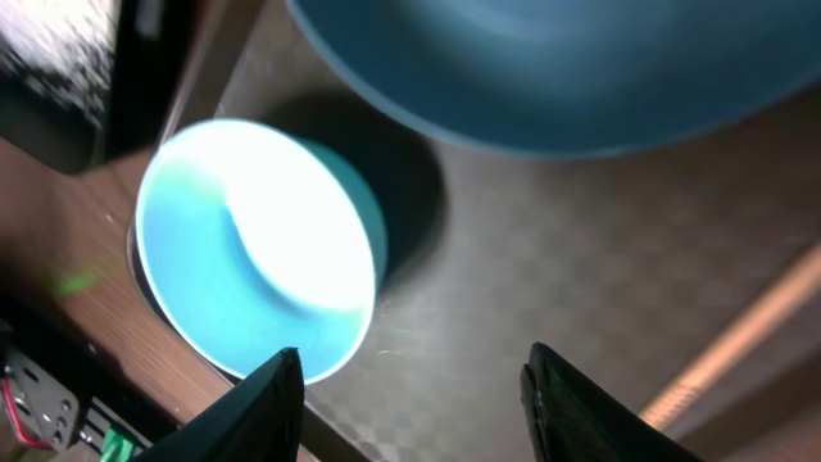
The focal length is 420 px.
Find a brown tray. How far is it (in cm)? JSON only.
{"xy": [411, 406], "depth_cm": 22.9}
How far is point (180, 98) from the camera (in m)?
0.22
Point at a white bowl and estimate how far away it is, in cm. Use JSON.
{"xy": [257, 244], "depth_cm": 22.8}
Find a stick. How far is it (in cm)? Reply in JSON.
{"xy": [745, 334], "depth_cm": 16.8}
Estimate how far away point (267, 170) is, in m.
0.21
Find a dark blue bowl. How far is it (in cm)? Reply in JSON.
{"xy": [538, 78], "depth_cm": 15.7}
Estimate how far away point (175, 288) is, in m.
0.21
